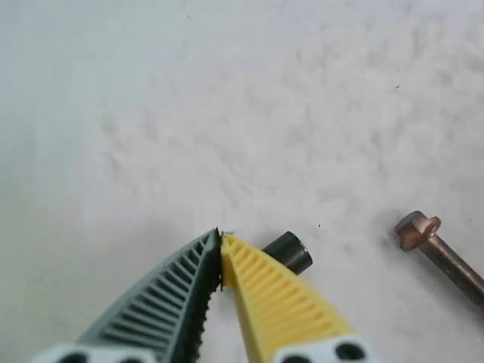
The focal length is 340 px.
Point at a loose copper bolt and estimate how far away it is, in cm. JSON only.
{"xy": [435, 243], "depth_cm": 15.0}
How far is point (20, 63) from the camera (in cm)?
20.8
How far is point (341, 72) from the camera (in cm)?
19.1
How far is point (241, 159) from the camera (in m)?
0.178
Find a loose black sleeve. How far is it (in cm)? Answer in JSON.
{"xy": [290, 250], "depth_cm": 15.1}
